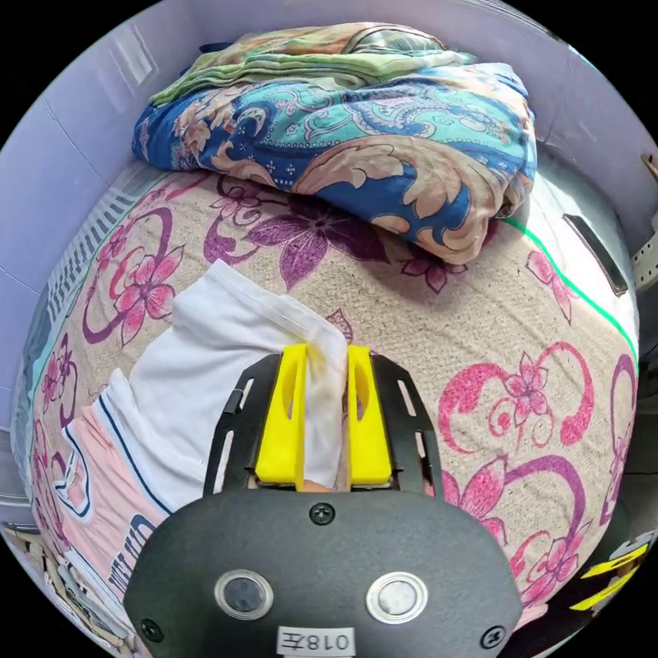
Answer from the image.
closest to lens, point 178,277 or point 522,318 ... point 522,318
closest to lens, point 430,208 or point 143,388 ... point 430,208
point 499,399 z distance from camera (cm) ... 15.7
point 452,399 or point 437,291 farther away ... point 437,291
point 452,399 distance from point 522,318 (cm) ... 12.9
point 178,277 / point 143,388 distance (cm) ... 14.3
